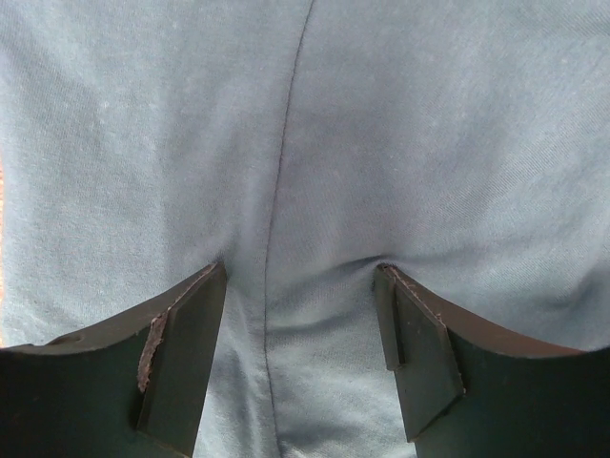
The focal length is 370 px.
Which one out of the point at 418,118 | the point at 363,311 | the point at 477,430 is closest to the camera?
the point at 477,430

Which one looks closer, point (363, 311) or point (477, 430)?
point (477, 430)

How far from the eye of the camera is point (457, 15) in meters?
0.122

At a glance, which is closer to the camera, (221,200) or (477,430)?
(477,430)

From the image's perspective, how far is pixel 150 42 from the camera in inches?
5.05

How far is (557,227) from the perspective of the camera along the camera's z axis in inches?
5.33

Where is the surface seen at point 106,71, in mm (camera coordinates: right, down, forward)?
(-72, -57, 133)

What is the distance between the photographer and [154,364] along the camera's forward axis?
0.269 feet

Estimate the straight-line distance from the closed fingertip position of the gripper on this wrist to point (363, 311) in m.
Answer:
0.030

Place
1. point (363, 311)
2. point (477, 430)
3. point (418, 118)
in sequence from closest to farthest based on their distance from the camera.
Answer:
point (477, 430), point (418, 118), point (363, 311)

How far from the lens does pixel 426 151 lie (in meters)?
0.131

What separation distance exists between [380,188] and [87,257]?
0.120 m

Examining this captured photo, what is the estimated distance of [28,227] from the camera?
0.146 metres

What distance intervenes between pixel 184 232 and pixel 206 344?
44 mm

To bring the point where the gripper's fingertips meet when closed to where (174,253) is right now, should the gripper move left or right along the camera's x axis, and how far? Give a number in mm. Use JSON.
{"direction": "left", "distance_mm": 48}

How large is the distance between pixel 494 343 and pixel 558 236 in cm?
8.9

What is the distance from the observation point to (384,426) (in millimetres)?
164

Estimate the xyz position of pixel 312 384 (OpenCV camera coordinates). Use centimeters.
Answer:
(0.2, 6.6, 15.9)

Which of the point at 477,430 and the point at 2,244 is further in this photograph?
the point at 2,244

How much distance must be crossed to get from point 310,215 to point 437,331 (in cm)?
6.6

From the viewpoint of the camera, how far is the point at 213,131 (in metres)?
0.131

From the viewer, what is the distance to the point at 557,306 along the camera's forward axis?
0.147 meters

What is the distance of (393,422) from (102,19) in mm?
194

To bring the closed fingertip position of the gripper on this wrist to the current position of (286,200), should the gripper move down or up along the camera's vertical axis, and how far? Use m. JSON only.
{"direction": "up", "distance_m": 0.028}

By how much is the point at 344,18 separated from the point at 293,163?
5.1cm

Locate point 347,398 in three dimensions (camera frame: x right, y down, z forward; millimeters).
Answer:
(18, 73, 161)

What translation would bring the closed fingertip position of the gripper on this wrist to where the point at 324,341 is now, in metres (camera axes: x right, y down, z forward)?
(0.010, 0.028, 0.003)
